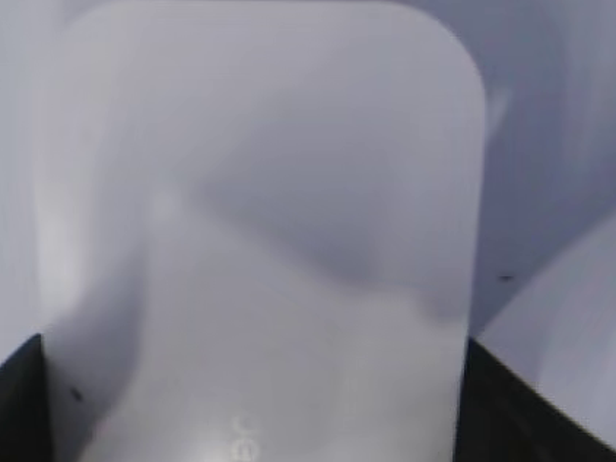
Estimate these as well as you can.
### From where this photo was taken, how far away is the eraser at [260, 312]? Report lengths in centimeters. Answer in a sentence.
From where the picture was taken, the eraser at [260, 312] is about 10.0 centimeters away.

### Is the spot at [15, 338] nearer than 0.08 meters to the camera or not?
no

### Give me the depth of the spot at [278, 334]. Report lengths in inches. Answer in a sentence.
Relative to the camera, the spot at [278, 334] sits at a depth of 4.0 inches.

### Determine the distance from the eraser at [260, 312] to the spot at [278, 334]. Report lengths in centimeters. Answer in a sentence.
A straight line from the eraser at [260, 312] to the spot at [278, 334] would be 0.4 centimeters long.

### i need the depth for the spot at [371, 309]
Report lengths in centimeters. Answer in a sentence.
The distance between the lens and the spot at [371, 309] is 10.0 centimeters.

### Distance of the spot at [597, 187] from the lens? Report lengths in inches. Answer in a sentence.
The spot at [597, 187] lies at roughly 4.7 inches from the camera.

